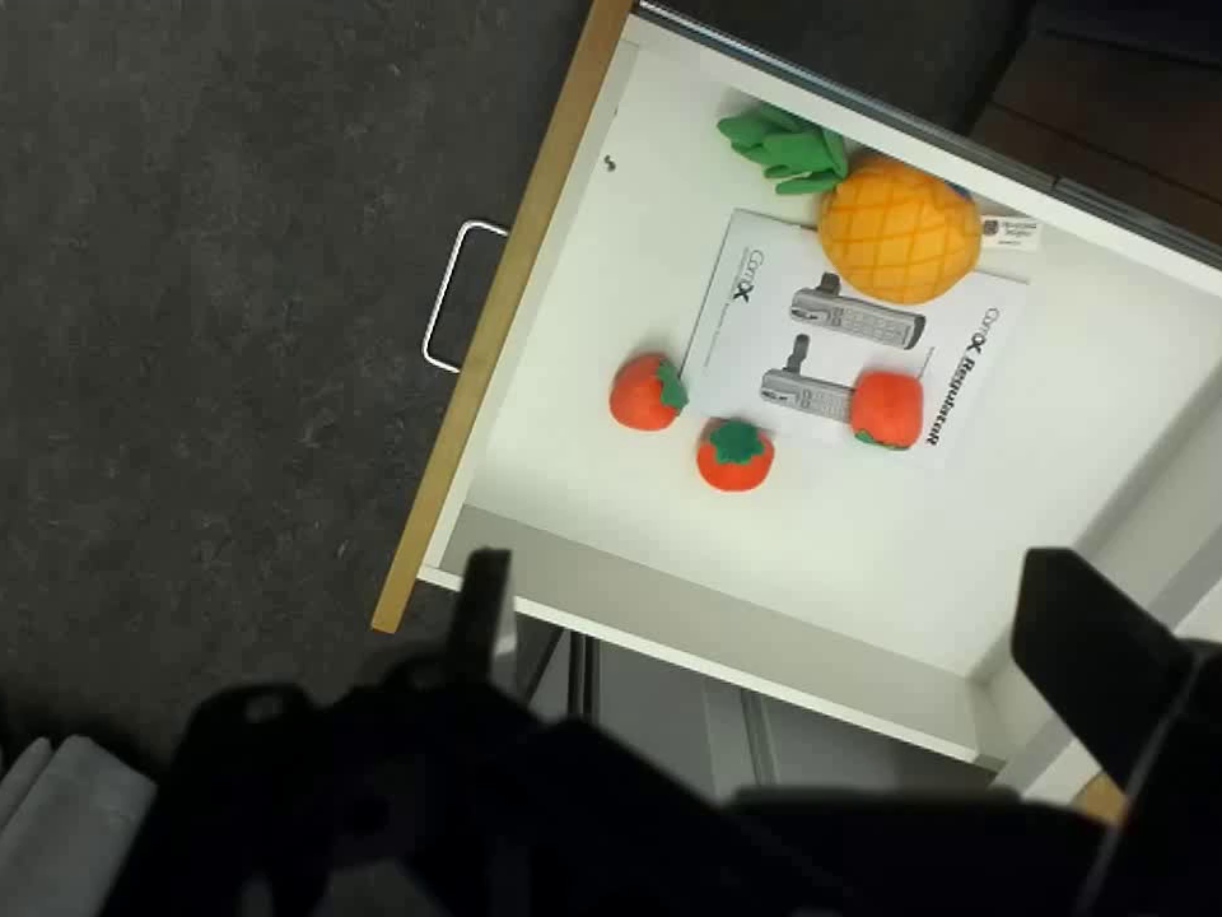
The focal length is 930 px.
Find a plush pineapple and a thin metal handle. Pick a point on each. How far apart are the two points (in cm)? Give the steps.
Plush pineapple: at (898, 227), depth ≈ 54.7 cm
Thin metal handle: at (472, 224), depth ≈ 133.6 cm
Gap in the image plane ≈ 39.4 cm
Depth gap = 133.6 - 54.7 = 78.9 cm
Straight-line distance = √(gap in the image plane² + depth gap²) = √(39.4² + 78.9²) = 88.2 cm
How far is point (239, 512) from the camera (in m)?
1.661
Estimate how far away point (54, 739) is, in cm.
194.1
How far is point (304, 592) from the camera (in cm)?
174.8
